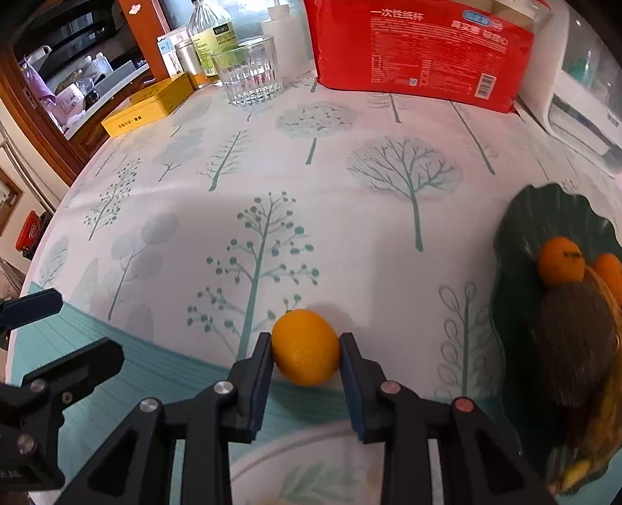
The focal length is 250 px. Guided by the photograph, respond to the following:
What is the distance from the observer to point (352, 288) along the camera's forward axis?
14.2 centimetres

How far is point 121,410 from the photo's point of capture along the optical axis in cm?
11.3

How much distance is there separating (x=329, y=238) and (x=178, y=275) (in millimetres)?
109

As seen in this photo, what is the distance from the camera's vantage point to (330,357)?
4.15 inches

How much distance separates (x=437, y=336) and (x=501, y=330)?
0.124 ft

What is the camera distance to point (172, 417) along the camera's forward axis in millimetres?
60

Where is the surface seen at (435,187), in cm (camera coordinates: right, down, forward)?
(9.6, -5.2, 17.4)

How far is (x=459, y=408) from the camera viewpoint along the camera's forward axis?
0.060 meters

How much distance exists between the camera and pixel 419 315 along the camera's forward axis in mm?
129

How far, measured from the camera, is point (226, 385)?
7.4 cm

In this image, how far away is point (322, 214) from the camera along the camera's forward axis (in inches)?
6.75

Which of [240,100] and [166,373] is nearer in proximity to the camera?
[166,373]

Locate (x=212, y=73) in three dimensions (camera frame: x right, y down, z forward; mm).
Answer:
(-168, -318, 333)

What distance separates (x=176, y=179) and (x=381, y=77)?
25.9 centimetres

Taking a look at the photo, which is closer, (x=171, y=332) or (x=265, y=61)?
(x=171, y=332)

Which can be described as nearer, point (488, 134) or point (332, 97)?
point (488, 134)

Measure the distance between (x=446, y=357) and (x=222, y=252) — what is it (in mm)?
155
